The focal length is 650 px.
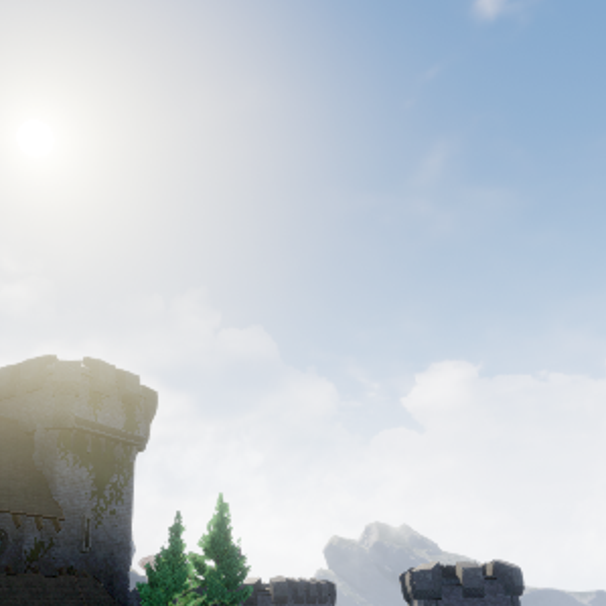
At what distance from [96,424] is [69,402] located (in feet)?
7.03

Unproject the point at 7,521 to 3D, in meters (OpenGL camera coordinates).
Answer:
(-13.90, -10.37, -28.55)

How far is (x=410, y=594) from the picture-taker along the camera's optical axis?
43.7m

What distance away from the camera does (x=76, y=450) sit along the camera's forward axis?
33573 mm

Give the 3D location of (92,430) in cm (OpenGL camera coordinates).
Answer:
(-1170, -723, -3440)

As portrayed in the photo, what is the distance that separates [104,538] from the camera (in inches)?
1326

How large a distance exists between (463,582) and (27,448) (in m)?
28.1

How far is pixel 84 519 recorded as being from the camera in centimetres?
3265

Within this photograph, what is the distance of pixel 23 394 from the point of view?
114ft

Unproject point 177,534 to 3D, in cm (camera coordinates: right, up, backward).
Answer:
(-608, -1119, -2964)

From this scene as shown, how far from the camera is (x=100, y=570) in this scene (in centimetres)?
3278

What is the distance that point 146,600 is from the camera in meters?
27.1

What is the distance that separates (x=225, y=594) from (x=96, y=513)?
8.35 metres

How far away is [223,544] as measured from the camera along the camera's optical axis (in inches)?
1338

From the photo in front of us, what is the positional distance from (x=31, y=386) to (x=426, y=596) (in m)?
27.8

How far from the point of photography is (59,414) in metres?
33.0
